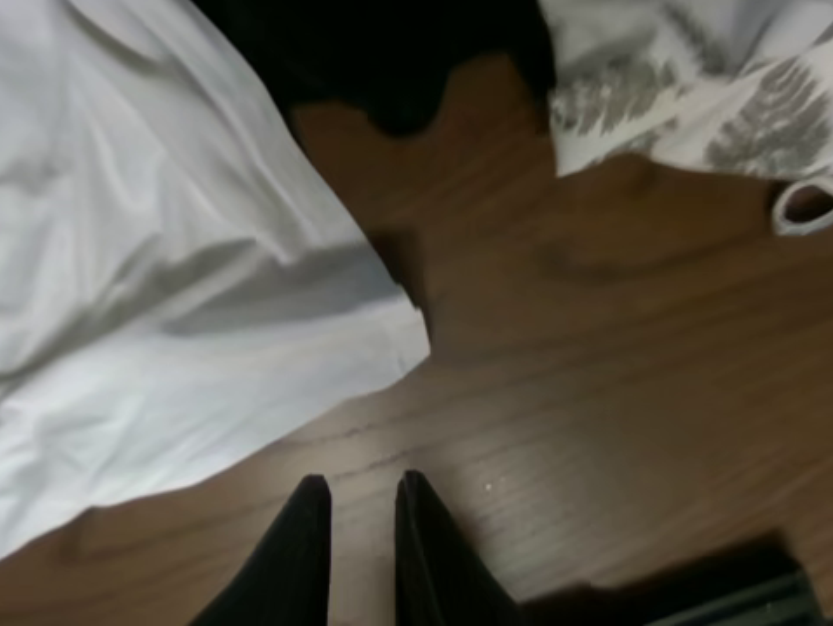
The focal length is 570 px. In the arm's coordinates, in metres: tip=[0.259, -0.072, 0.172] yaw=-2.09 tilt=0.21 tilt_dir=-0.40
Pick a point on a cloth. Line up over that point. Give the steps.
Cloth: pixel (110, 300)
Spot straight below the gripper: (373, 316)
Error right in the picture: about -0.131 m
Error up in the picture: about -0.002 m
Picture right, in the arm's axes = (cos(yaw), sin(yaw)) = (cos(-2.09), sin(-2.09)) = (-0.496, -0.868)
Picture up, in the arm's axes = (-sin(yaw), cos(yaw)) = (0.868, -0.496)
Move = error right * picture right + error up * picture up = -0.131 * (-0.496, -0.868) + (-0.002) * (0.868, -0.496) = (0.063, 0.115) m
New position = tip + move = (0.259, -0.072) + (0.063, 0.115) = (0.322, 0.043) m
Length of the move = sqrt(0.063^2 + 0.115^2) = 0.131 m
Lined up before the move (within 0.02 m)? 0.131 >= 0.02, so no
